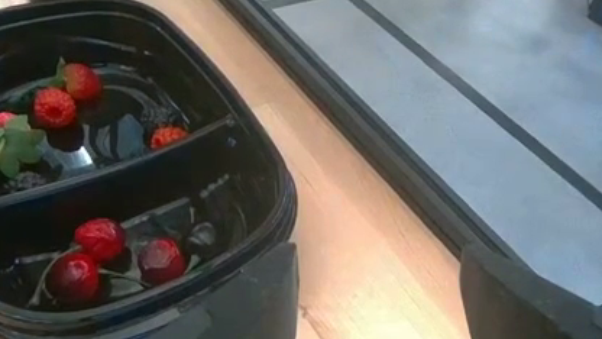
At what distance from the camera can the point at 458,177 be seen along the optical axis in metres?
1.551

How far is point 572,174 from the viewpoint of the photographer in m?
1.622

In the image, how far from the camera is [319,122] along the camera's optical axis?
346mm

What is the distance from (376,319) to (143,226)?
13.8 centimetres

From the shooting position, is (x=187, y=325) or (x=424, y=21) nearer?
(x=187, y=325)

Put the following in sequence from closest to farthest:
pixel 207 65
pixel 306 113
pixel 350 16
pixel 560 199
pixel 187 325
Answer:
1. pixel 187 325
2. pixel 207 65
3. pixel 306 113
4. pixel 560 199
5. pixel 350 16

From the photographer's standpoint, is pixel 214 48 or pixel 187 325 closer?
pixel 187 325

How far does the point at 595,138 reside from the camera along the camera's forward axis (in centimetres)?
177.6

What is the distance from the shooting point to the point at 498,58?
2.069 metres

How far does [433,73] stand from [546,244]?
856mm

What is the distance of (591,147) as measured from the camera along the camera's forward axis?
173.9 centimetres

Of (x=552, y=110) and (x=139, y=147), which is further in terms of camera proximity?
(x=552, y=110)

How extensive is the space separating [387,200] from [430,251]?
1.72 inches

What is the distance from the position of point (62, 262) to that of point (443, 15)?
2.324 meters

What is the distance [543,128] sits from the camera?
1781 mm

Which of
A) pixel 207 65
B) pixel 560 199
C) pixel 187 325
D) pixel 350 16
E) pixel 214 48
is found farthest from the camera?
pixel 350 16

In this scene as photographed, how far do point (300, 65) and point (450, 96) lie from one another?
1.609 m

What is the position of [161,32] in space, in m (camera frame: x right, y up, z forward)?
(-0.093, 0.091, 0.327)

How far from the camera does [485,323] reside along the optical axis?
88 mm

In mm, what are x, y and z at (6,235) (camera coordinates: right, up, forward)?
(-144, -32, 235)

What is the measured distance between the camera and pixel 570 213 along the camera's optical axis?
4.901 ft

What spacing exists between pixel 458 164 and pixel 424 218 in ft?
4.543

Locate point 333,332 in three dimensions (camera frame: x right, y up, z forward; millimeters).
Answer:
(17, -85, 239)
